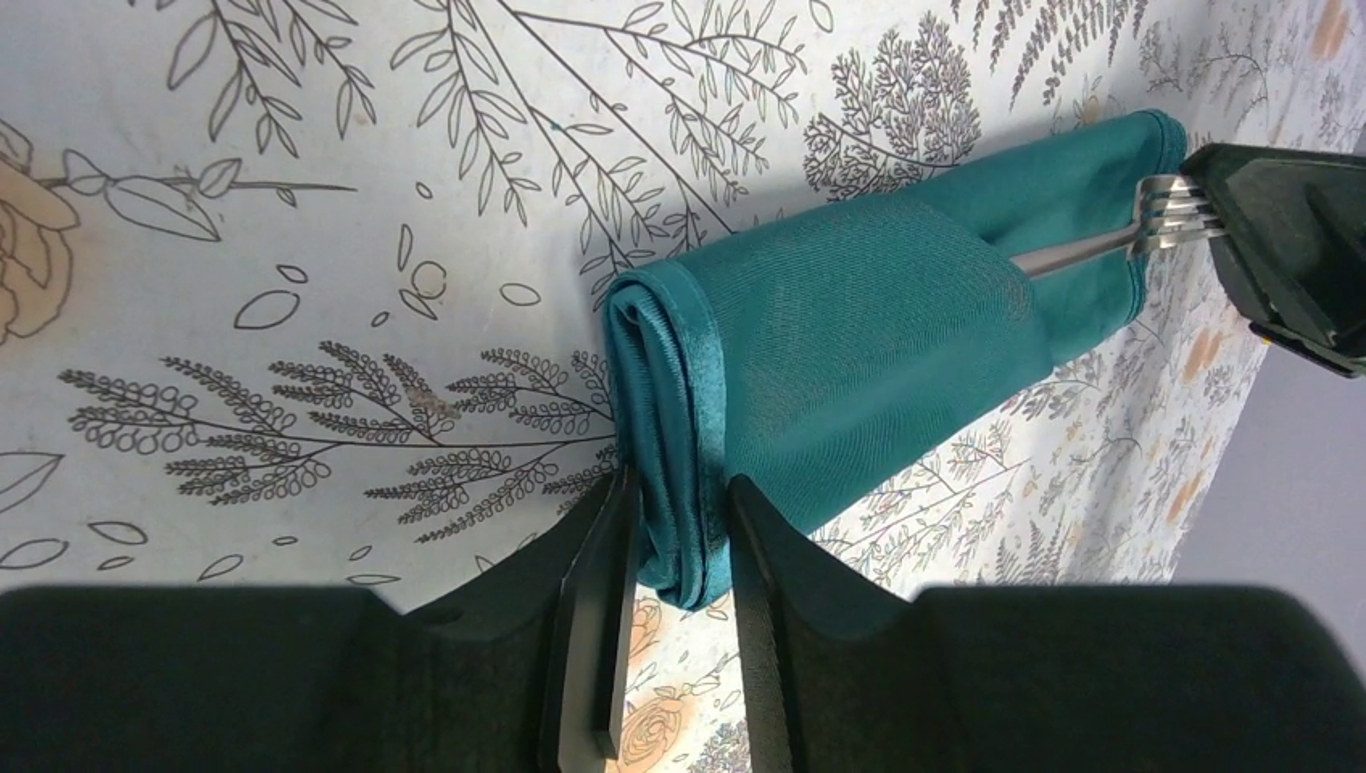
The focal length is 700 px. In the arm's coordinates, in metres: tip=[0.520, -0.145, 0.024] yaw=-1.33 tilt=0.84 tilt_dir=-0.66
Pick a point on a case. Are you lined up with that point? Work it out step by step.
Case: pixel (854, 371)
Going straight down, the gripper lands at: (676, 481)
Offset right in the image ≈ 0.045 m
Offset up in the image ≈ 0.018 m
Image right, in the arm's axes = (cos(yaw), sin(yaw)) = (cos(-1.33), sin(-1.33)) = (0.238, -0.971)
Image up, in the arm's axes = (-sin(yaw), cos(yaw)) = (0.971, 0.238)
Move = offset right × image right + offset up × image up = 0.045 × (0.238, -0.971) + 0.018 × (0.971, 0.238) = (0.028, -0.039) m
Target = tip + move = (0.520, -0.145) + (0.028, -0.039) = (0.548, -0.184) m
Length of the move = √(0.028² + (-0.039)²) = 0.048 m
Lined up (within 0.02 m)? 0.048 ≥ 0.02, so no
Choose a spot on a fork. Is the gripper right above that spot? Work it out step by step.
Fork: pixel (1113, 242)
Going straight down, the gripper lands at: (676, 481)
Offset right in the image ≈ 0.193 m
Offset up in the image ≈ 0.031 m
Image right, in the arm's axes = (cos(yaw), sin(yaw)) = (cos(-1.33), sin(-1.33)) = (0.238, -0.971)
Image up, in the arm's axes = (-sin(yaw), cos(yaw)) = (0.971, 0.238)
Move = offset right × image right + offset up × image up = 0.193 × (0.238, -0.971) + 0.031 × (0.971, 0.238) = (0.076, -0.180) m
Target = tip + move = (0.520, -0.145) + (0.076, -0.180) = (0.596, -0.325) m
Length of the move = √(0.076² + (-0.180)²) = 0.195 m
Lined up (within 0.02 m)? 0.195 ≥ 0.02, so no
